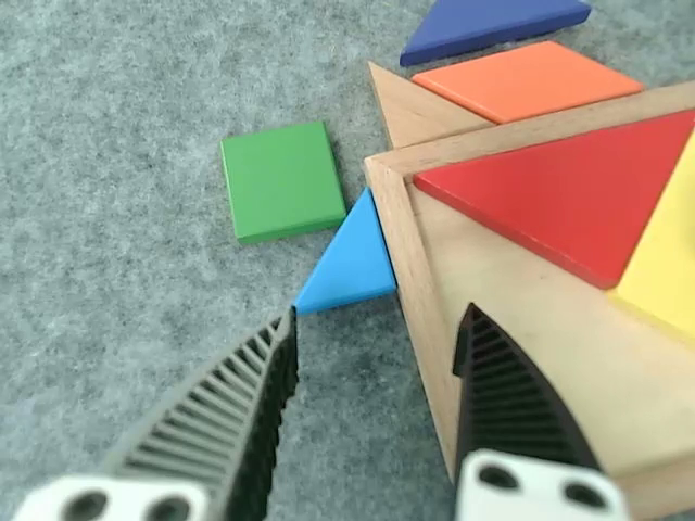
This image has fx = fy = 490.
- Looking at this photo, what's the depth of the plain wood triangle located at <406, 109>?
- About 6 in
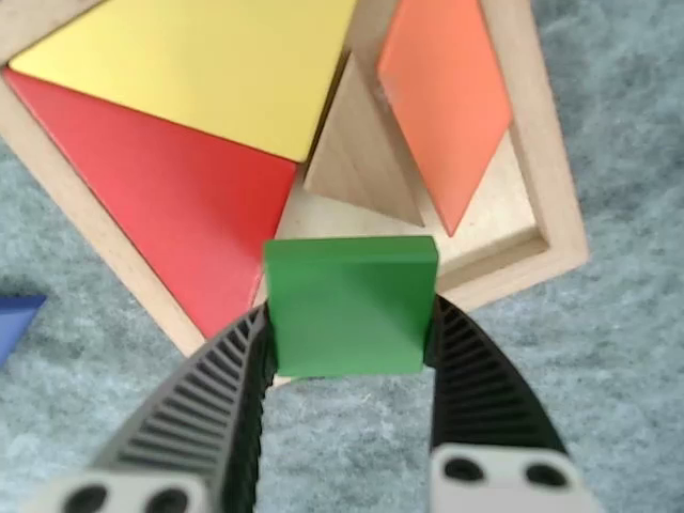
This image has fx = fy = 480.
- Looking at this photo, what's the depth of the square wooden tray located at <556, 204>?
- About 5 in
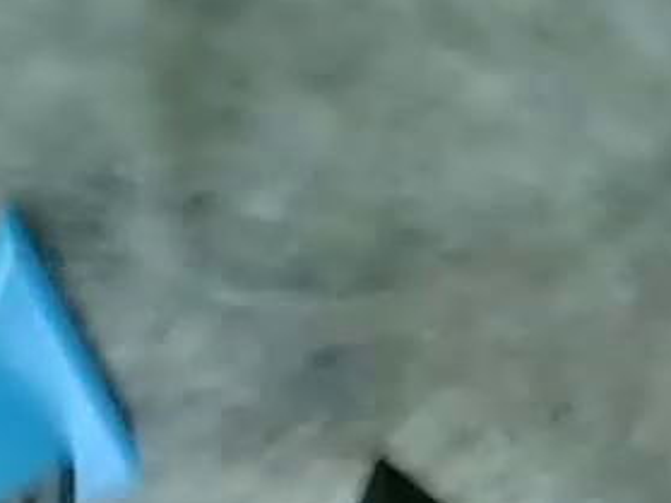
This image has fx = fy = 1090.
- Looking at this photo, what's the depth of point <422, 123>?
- About 4 in
